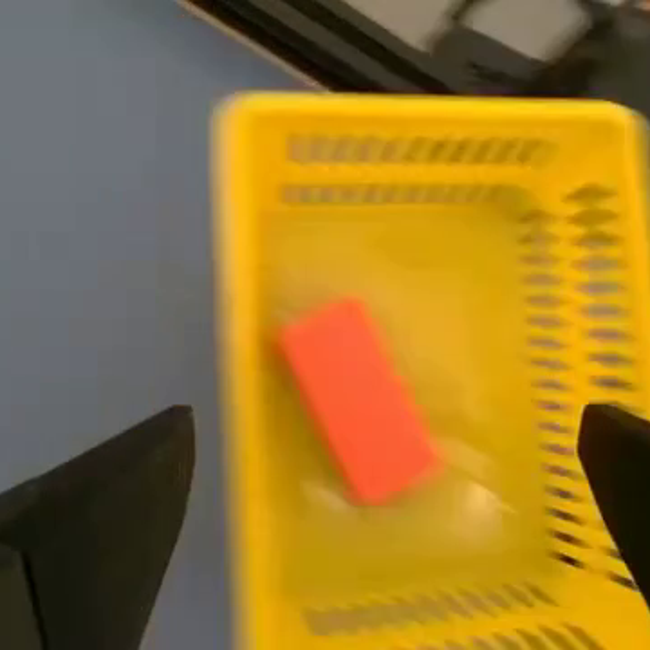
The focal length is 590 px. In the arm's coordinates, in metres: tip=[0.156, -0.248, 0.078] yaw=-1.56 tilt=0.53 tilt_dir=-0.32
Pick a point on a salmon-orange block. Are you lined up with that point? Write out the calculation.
Salmon-orange block: at (356, 403)
Going straight down, the gripper lands at: (330, 420)
Error right in the picture: about 0.007 m
Error up in the picture: about 0.005 m
Picture right, in the arm's axes = (cos(yaw), sin(yaw)) = (cos(-1.56), sin(-1.56)) = (0.011, -1.000)
Picture up, in the arm's axes = (-sin(yaw), cos(yaw)) = (1.000, 0.011)
Move = error right * picture right + error up * picture up = 0.007 * (0.011, -1.000) + 0.005 * (1.000, 0.011) = (0.005, -0.007) m
Goal = tip + move = (0.156, -0.248) + (0.005, -0.007) = (0.161, -0.255) m
Length of the move = sqrt(0.005^2 + (-0.007)^2) = 0.009 m
Lined up (within 0.02 m)? 0.009 < 0.02, so yes
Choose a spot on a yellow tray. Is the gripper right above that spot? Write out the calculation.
Yellow tray: at (602, 362)
Going straight down, the gripper lands at: (330, 420)
Error right in the picture: about 0.082 m
Error up in the picture: about 0.018 m
Picture right, in the arm's axes = (cos(yaw), sin(yaw)) = (cos(-1.56), sin(-1.56)) = (0.011, -1.000)
Picture up, in the arm's axes = (-sin(yaw), cos(yaw)) = (1.000, 0.011)
Move = error right * picture right + error up * picture up = 0.082 * (0.011, -1.000) + 0.018 * (1.000, 0.011) = (0.019, -0.082) m
Goal = tip + move = (0.156, -0.248) + (0.019, -0.082) = (0.175, -0.330) m
Length of the move = sqrt(0.019^2 + (-0.082)^2) = 0.084 m
Lined up (within 0.02 m)? 0.084 >= 0.02, so no
